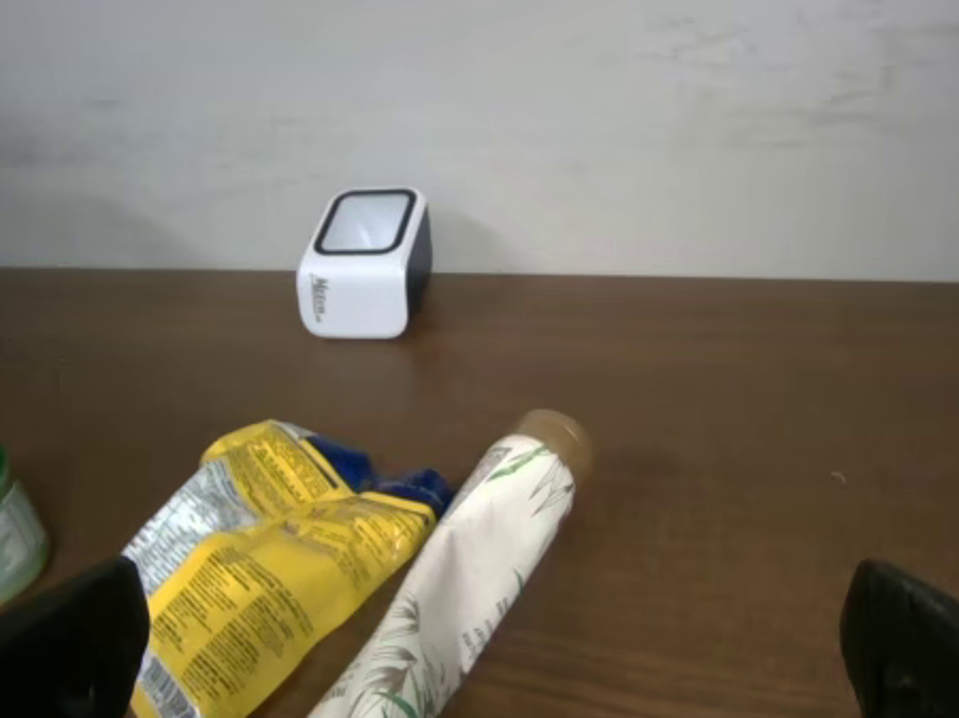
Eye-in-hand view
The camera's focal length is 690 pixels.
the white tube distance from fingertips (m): 0.19
